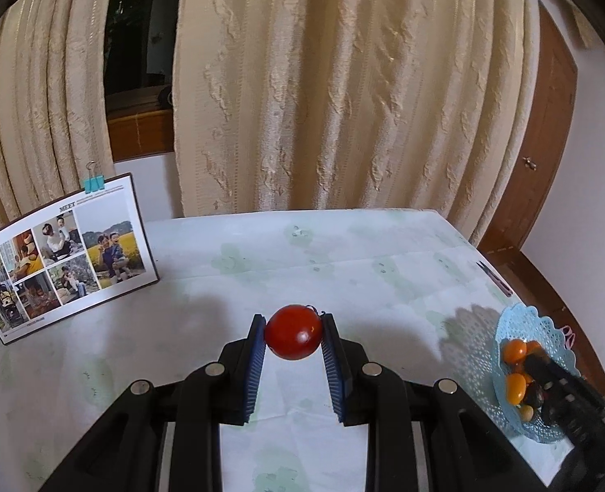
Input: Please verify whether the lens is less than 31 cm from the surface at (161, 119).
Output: No
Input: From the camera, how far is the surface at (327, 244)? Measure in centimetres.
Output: Maybe 39.5 cm.
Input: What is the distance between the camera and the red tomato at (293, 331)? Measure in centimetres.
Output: Roughly 10.7 cm from the viewpoint.
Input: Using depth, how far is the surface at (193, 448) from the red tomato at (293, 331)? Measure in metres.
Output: The distance is about 0.070 m.
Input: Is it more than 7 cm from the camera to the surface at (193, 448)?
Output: No
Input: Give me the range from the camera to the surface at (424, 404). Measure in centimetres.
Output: 6.0 cm.
